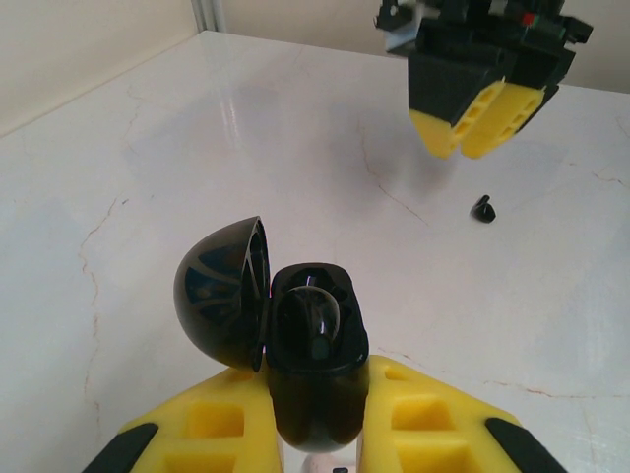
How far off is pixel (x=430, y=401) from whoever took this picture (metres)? That's 0.07 metres.
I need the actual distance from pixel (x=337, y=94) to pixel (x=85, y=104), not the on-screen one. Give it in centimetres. That's roughly 33 centimetres.
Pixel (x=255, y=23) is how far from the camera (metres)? I'd estimate 0.70 metres.
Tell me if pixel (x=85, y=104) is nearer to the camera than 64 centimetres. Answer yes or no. Yes.
